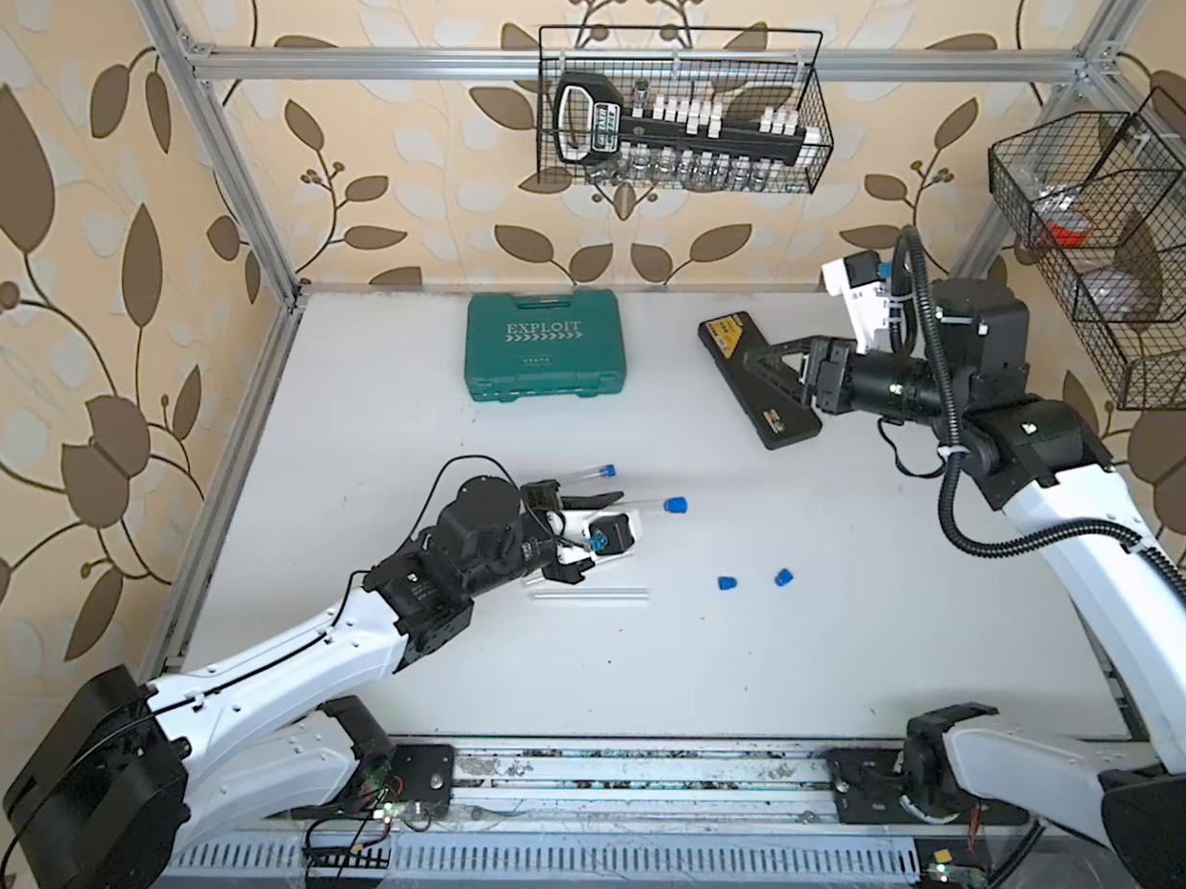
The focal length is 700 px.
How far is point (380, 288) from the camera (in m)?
1.24
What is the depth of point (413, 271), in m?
1.25
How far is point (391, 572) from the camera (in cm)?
60.8
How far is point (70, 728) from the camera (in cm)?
43.8
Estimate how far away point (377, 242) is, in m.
1.20
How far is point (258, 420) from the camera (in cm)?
108.3
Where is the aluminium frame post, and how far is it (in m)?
(225, 129), 1.020 m
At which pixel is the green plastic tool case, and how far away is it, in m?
(521, 343), 1.089 m
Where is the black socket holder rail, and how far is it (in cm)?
(590, 125), 86.3 cm
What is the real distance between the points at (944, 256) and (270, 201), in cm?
113.4
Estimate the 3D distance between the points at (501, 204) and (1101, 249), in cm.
81.4
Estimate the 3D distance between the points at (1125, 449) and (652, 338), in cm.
64.9
